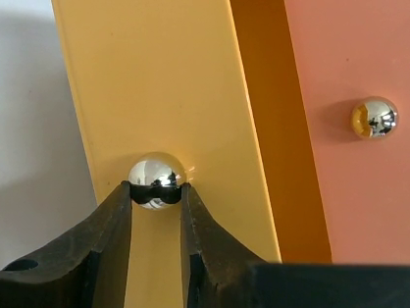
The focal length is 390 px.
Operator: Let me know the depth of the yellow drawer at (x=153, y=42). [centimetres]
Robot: 15 cm.
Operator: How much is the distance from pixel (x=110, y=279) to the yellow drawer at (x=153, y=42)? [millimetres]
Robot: 91 mm.
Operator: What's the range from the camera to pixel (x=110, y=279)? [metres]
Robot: 0.10 m.
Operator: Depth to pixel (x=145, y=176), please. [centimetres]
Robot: 15 cm.
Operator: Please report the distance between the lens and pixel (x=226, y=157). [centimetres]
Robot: 15 cm.
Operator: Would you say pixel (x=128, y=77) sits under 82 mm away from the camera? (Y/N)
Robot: N.
